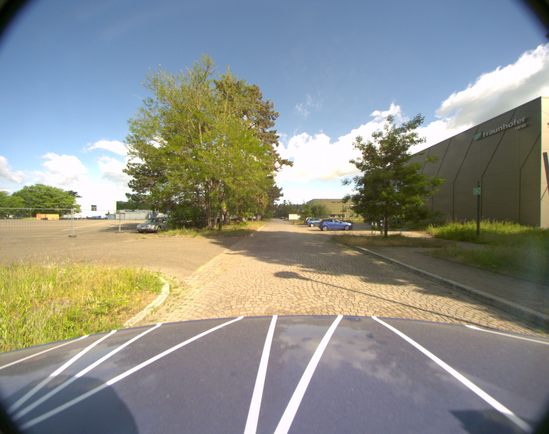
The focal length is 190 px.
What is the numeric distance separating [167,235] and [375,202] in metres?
14.8

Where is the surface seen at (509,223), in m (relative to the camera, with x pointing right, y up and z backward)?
(17.48, -0.29, -14.44)

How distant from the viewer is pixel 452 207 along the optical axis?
67.9ft

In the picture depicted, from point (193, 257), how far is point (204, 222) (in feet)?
35.0

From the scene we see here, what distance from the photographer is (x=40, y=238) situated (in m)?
13.5

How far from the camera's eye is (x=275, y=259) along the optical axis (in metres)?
7.52

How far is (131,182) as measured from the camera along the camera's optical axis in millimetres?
19543

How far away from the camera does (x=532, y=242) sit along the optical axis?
31.7 feet

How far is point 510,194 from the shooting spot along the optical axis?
50.5 ft

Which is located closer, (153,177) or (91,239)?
(91,239)

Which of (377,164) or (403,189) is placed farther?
(403,189)

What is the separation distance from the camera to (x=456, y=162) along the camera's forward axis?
2027cm

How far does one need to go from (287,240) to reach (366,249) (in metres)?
5.27

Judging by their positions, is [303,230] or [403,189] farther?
[303,230]

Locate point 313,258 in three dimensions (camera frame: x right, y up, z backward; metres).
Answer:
(1.51, -1.57, -7.70)

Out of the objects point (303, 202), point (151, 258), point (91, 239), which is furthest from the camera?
point (303, 202)

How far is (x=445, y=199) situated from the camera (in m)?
21.6

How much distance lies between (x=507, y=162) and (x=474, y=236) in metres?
9.92

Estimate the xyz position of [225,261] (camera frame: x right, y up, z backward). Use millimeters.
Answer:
(-1961, -1652, -7485)

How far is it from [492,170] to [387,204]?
13.5 m

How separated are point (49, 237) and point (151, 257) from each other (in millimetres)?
13374

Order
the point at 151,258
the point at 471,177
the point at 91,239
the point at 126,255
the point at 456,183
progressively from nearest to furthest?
the point at 151,258 < the point at 126,255 < the point at 91,239 < the point at 471,177 < the point at 456,183

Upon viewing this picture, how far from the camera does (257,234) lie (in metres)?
19.8
